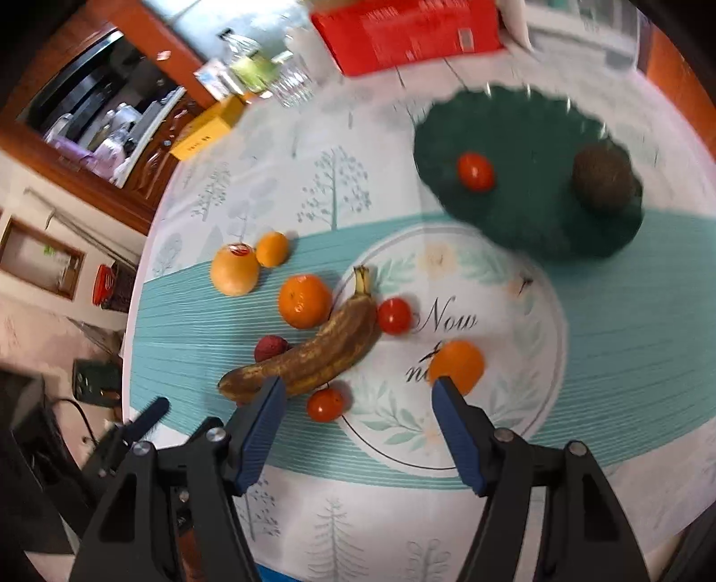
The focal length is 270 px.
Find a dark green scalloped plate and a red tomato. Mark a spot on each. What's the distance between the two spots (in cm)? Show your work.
Dark green scalloped plate: pixel (530, 134), depth: about 20.4 cm
Red tomato: pixel (394, 312), depth: about 19.6 cm
Gap across the image: about 24.4 cm
Depth gap = 20.4 - 19.6 = 0.8 cm
Total distance = sqrt(gap across the image^2 + depth gap^2) = sqrt(24.4^2 + 0.8^2) = 24.4 cm
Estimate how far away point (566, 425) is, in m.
0.147
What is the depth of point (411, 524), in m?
0.166
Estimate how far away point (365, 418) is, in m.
0.204
